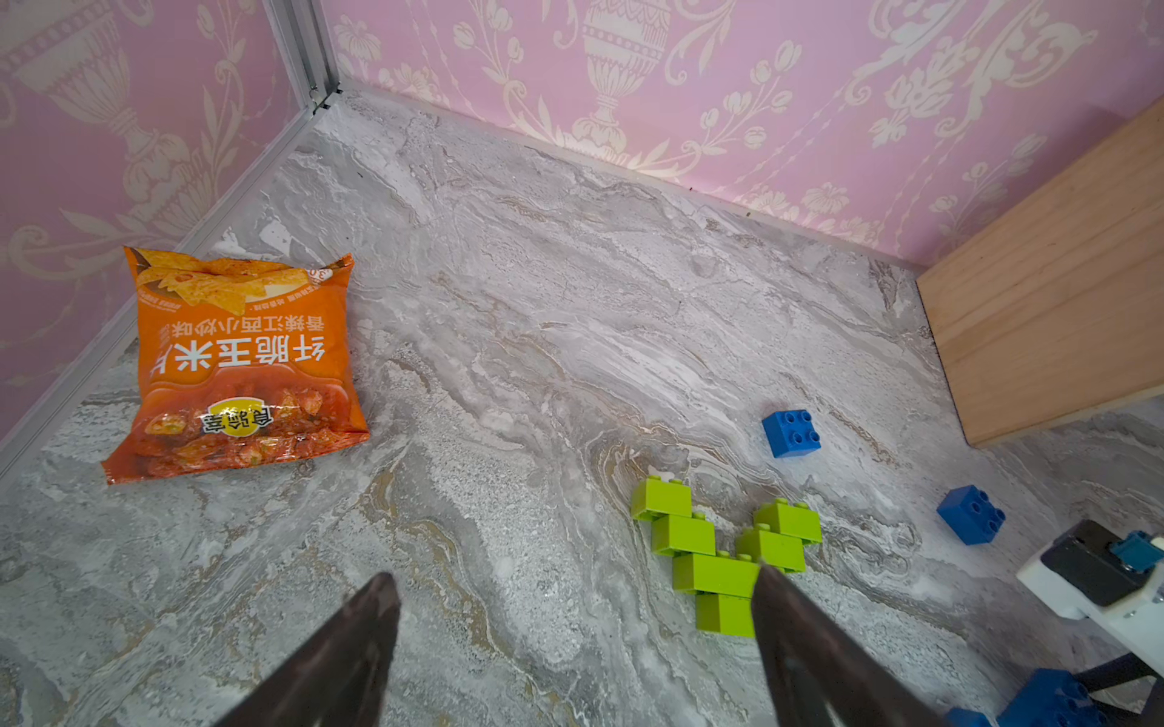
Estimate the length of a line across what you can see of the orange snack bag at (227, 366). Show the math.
Real size ≈ 12.6 cm
Opposite edges: (218, 260), (237, 467)
Size in the image = √((237 - 218)² + (467 - 260)²) = 208 px
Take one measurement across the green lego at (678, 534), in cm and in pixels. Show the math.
Real size ≈ 4.0 cm
Opposite edges: (652, 536), (715, 533)
Size in the image = √((715 - 652)² + (536 - 533)²) = 63 px
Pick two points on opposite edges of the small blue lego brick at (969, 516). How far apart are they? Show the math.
Real size ≈ 3.7 cm
Opposite edges: (954, 531), (988, 499)
Size in the image = √((988 - 954)² + (531 - 499)²) = 47 px
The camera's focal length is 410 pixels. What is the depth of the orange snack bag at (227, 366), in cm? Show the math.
Depth = focal length × real size / size in the image = 410 × 12.6 / 208 = 24.8 cm
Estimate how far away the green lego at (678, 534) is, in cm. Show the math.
Depth = focal length × real size / size in the image = 410 × 4.0 / 63 = 26.0 cm
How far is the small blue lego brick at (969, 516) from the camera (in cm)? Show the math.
Depth = focal length × real size / size in the image = 410 × 3.7 / 47 = 32.3 cm
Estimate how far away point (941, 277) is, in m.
0.459
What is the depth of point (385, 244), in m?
0.355
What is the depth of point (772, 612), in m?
0.087
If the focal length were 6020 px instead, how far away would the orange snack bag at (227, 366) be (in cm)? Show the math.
Depth = focal length × real size / size in the image = 6020 × 12.6 / 208 = 364.7 cm
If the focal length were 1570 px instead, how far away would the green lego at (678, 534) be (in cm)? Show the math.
Depth = focal length × real size / size in the image = 1570 × 4.0 / 63 = 99.7 cm
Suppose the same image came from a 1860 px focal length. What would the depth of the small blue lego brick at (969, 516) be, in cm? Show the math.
Depth = focal length × real size / size in the image = 1860 × 3.7 / 47 = 146.4 cm
